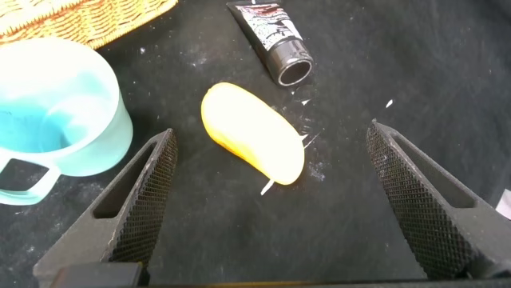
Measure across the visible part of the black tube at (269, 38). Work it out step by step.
Real size ≈ 5.3 cm
Edge pixels: (254, 48), (293, 24)
Apparent size = sqrt((293 - 254)^2 + (48 - 24)^2) = 46 px
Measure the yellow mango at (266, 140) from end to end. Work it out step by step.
Real size ≈ 11.6 cm
Edge pixels: (204, 97), (303, 165)
Apparent size = sqrt((303 - 204)^2 + (165 - 97)^2) = 120 px
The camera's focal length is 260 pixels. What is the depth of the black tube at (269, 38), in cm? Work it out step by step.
Depth = focal length * real size / apparent size = 260 * 5.3 / 46 = 30.0 cm
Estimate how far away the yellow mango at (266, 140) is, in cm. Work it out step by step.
Depth = focal length * real size / apparent size = 260 * 11.6 / 120 = 25.1 cm
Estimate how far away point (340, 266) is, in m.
0.27
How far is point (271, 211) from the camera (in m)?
0.26
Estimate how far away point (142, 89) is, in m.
0.27
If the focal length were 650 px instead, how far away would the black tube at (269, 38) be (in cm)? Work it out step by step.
Depth = focal length * real size / apparent size = 650 * 5.3 / 46 = 74.9 cm
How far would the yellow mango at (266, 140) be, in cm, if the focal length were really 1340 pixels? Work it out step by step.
Depth = focal length * real size / apparent size = 1340 * 11.6 / 120 = 129.5 cm
